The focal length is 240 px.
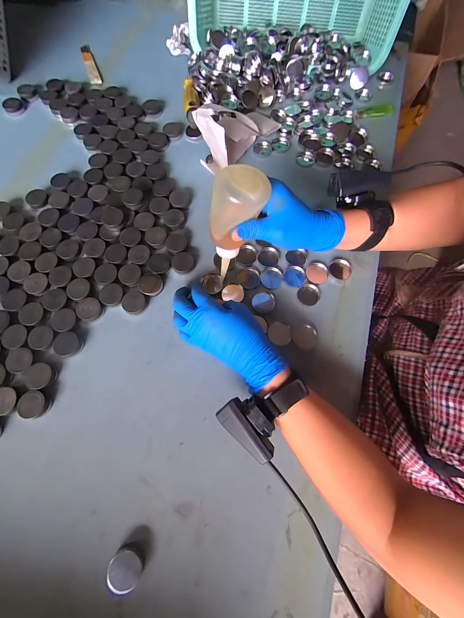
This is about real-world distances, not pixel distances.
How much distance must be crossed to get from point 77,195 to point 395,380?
22.97 inches

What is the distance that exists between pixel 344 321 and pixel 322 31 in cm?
67.8

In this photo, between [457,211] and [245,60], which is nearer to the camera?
[457,211]

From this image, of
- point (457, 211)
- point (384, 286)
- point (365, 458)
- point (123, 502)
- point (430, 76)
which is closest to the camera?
point (365, 458)

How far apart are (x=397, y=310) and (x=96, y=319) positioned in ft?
1.644

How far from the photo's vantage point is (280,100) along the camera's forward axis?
0.509 m

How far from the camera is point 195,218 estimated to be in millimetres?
398

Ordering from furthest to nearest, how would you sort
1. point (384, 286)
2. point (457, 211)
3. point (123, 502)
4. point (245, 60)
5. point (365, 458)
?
point (245, 60)
point (384, 286)
point (457, 211)
point (123, 502)
point (365, 458)

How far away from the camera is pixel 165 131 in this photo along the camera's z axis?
0.454 metres

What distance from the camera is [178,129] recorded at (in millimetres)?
465

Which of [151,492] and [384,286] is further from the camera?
[384,286]

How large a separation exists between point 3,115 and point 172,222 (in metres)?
0.450

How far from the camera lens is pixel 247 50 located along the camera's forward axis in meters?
0.510

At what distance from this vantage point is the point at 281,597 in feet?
0.845

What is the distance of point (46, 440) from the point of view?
0.294 m

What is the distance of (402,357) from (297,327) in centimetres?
16.7

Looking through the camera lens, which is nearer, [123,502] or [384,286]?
[123,502]

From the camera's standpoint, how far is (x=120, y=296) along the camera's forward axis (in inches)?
13.44

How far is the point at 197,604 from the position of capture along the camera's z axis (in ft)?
0.826

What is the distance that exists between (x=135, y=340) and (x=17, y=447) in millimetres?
181

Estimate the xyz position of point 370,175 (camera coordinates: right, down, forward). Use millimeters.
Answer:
(177, -170, 308)

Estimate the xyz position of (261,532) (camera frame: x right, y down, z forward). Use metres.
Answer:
(0.034, 0.255, 0.276)

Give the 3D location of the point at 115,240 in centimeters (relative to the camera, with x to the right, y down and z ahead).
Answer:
(-18.0, -10.7, 37.4)
